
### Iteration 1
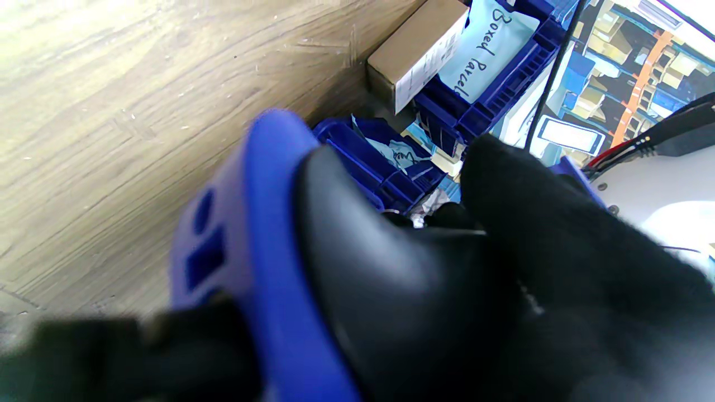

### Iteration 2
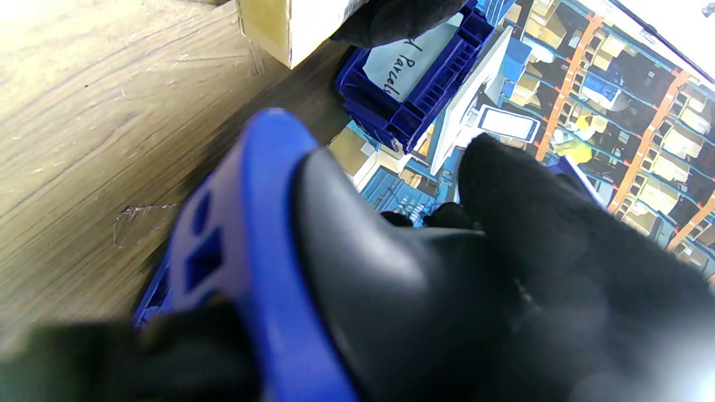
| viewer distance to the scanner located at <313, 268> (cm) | 6.3 |
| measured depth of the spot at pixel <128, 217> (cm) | 27.0 |
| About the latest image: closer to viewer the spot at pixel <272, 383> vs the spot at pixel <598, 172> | spot at pixel <272, 383> |
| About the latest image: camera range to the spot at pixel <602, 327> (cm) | 6.7 |
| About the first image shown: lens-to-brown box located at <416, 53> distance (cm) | 33.2 |
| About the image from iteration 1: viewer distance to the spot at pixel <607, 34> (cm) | 97.3 |
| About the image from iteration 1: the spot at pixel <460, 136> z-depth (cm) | 44.7 |
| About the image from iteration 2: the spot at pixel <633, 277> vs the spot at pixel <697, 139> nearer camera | spot at pixel <633, 277> |
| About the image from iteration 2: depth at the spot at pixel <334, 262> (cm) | 6.5 |
